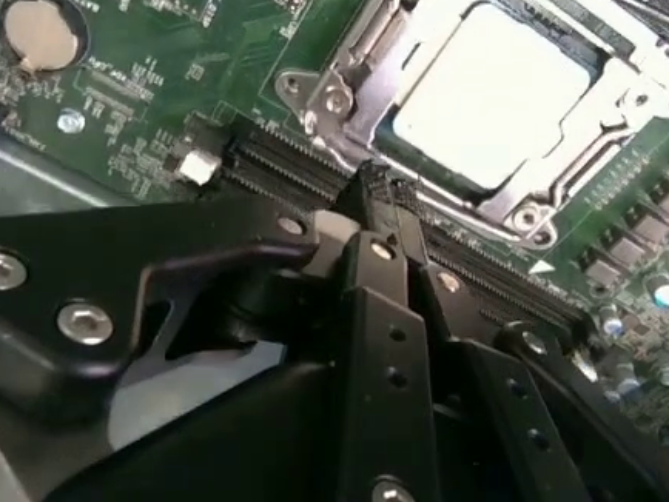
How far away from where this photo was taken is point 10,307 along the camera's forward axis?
67 millimetres

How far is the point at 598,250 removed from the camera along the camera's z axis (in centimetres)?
19.9

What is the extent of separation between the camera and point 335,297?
108 millimetres

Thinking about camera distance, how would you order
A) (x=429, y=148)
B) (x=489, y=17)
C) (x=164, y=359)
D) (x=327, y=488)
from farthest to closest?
(x=429, y=148), (x=489, y=17), (x=164, y=359), (x=327, y=488)

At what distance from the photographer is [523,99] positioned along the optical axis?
16.4 cm

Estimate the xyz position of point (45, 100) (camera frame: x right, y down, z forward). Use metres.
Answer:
(-0.087, -0.045, 0.182)

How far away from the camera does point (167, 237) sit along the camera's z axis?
9.1cm

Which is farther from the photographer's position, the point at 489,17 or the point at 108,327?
the point at 489,17

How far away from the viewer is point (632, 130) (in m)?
0.170

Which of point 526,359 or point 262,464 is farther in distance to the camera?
point 526,359

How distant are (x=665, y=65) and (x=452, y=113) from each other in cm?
5.8

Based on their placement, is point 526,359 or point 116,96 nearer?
point 526,359

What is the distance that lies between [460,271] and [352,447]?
0.146m

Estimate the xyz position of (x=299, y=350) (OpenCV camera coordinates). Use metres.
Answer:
(-0.006, 0.018, 0.110)

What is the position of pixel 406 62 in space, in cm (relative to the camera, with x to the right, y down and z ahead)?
(1.9, -5.0, 16.2)

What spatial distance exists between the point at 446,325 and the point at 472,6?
8.8cm

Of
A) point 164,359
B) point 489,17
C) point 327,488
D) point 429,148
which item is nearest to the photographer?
point 327,488

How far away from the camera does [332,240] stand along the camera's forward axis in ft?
0.407

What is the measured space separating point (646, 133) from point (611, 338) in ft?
0.244

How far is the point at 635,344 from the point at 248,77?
16.6 cm

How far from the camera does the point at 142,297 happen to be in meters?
0.078

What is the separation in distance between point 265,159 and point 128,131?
0.142 feet

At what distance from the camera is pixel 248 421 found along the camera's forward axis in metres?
0.074
